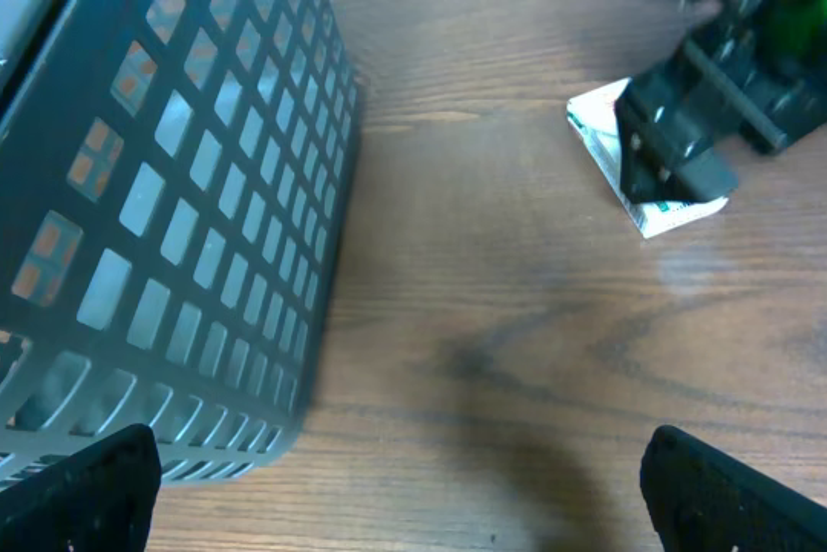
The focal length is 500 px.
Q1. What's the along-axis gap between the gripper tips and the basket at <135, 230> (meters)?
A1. 0.092

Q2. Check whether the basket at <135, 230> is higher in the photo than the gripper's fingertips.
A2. Yep

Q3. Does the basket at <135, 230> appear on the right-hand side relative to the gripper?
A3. Nope

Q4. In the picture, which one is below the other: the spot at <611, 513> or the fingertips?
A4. The spot at <611, 513>

